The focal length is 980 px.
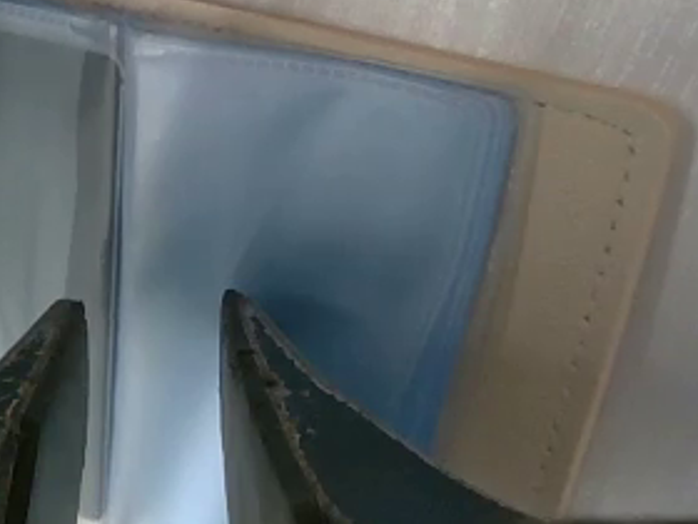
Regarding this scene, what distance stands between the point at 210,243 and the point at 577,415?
0.195ft

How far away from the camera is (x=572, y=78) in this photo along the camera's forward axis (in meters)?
0.120

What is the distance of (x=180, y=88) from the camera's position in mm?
149

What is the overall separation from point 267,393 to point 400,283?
39 millimetres

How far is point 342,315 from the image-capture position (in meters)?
0.146

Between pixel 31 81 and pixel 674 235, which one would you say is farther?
pixel 31 81

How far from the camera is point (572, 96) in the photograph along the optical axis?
120mm

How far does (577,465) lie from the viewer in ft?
0.440

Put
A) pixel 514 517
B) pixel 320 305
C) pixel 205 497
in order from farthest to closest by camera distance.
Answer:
1. pixel 205 497
2. pixel 320 305
3. pixel 514 517

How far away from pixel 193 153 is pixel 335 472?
7.7 centimetres

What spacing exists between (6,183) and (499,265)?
92 mm

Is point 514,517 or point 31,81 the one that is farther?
point 31,81

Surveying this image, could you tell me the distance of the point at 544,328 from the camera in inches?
5.14

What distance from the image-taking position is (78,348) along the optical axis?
0.131 metres

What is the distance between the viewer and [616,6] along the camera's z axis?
11.5 cm

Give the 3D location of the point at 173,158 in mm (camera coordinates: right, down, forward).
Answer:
(-28, -16, 153)

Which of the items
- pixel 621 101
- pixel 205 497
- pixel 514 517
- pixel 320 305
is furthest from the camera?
pixel 205 497

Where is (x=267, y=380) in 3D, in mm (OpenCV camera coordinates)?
(-9, 13, 110)

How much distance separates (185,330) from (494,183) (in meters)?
0.060

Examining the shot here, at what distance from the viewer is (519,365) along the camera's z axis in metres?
0.134

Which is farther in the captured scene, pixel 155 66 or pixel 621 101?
pixel 155 66

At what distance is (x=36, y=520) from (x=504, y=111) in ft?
0.242

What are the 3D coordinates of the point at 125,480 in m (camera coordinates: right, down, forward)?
(-0.041, 0.040, 0.178)
